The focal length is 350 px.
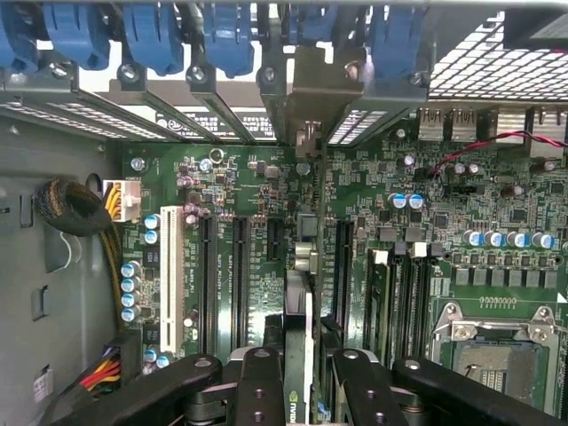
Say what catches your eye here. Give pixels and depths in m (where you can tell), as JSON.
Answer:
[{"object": "motherboard", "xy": [443, 240], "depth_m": 0.208}, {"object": "empty CPU socket", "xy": [497, 355], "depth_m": 0.210}, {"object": "gpu", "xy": [307, 265]}]

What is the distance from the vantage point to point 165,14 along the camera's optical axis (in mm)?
84

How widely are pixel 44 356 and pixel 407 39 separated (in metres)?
0.195

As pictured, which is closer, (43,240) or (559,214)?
(43,240)

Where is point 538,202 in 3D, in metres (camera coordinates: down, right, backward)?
(-0.008, 0.151, -0.205)

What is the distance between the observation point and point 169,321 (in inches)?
8.04

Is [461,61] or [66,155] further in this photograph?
[66,155]

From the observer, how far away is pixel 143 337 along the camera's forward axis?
0.705 ft

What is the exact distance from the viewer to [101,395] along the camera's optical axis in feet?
0.616

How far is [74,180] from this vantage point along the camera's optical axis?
0.177 meters

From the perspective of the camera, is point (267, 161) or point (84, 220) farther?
point (267, 161)

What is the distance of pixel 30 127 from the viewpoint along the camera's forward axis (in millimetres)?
147

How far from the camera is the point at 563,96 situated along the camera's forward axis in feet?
0.526

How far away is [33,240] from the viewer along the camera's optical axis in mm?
152

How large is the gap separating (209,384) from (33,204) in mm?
118

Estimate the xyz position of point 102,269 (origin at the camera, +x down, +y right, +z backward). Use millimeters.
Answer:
(31, -107, -205)

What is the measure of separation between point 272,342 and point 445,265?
0.440 ft

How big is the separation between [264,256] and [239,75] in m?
0.132
